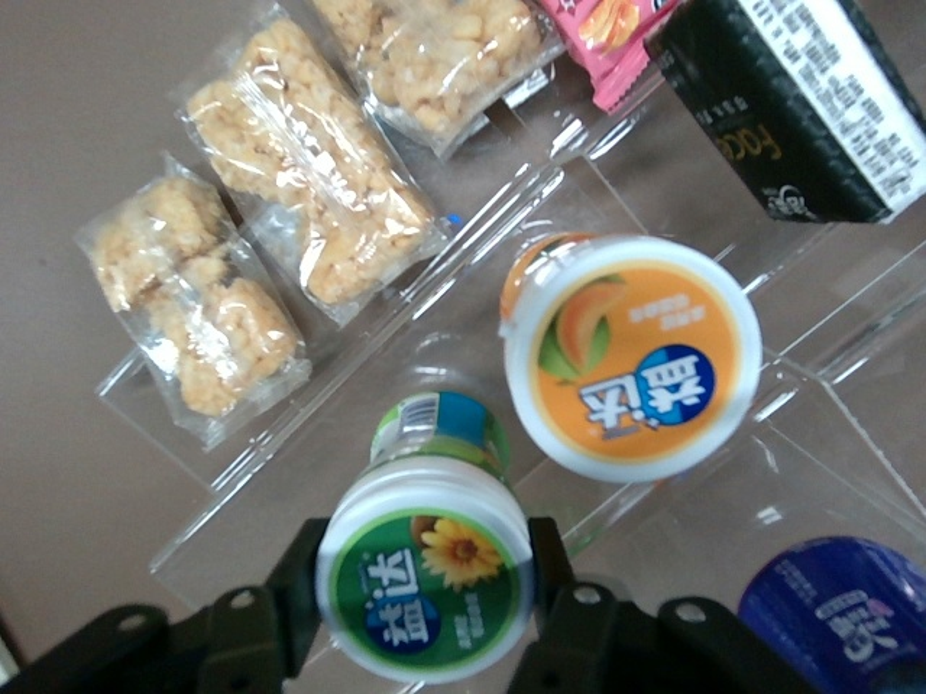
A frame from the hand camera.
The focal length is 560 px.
What's the range from the camera to the orange-labelled canister at column 637, row 354? Roughly is fine. Tell me briefly.
Answer: 120 millimetres from the camera.
Set the gripper width for the orange-labelled canister at column 637, row 354: how wide is it? Roughly is fine. Tell me briefly.
Answer: Maybe 56 millimetres.
Looking at this photo, what's the depth of the green gum at column 421, row 586? Roughly is fine. Answer in a sentence.
Answer: That's 129 millimetres.
I'd like the distance from the camera to the blue-lidded canister at column 839, row 623. Roughly is fine. Tell me briefly.
Answer: Maybe 127 millimetres.
What is the direct line distance between the blue-lidded canister at column 839, row 623 and the green gum at column 421, row 586? Roughly is fine. Tell me briefly.
Answer: ~97 millimetres
